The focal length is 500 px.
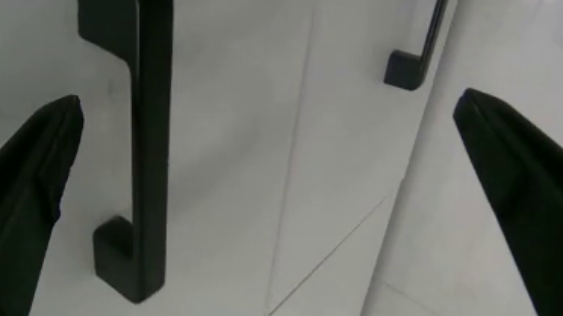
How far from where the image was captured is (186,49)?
0.517 feet

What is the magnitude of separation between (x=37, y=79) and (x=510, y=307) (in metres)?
0.566

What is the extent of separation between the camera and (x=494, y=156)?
114 millimetres

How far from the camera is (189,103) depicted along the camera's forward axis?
0.169 metres

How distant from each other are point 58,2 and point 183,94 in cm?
6.2

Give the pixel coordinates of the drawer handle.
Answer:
[139,133]

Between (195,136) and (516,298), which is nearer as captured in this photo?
(195,136)

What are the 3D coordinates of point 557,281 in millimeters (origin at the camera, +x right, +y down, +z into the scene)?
(51, 23, 97)

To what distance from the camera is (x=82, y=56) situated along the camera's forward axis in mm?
120

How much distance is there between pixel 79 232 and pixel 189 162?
0.160ft

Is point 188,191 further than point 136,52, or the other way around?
point 188,191

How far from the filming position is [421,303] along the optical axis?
61.9 centimetres

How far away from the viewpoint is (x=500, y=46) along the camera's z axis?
458mm

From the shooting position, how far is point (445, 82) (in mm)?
499

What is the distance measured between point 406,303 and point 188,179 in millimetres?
517

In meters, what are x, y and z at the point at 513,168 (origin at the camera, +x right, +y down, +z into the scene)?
(0.048, 0.002, 0.107)

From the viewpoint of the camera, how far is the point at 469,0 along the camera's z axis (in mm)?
458

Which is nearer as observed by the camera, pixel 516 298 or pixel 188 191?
pixel 188 191
